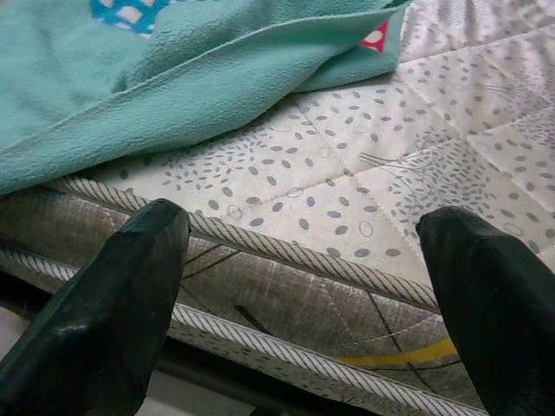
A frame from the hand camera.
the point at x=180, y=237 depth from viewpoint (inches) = 4
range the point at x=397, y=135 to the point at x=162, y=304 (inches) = 9
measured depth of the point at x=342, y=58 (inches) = 11
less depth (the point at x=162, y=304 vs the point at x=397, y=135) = point at x=162, y=304
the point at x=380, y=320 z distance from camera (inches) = 8
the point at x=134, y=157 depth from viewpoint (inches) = 9
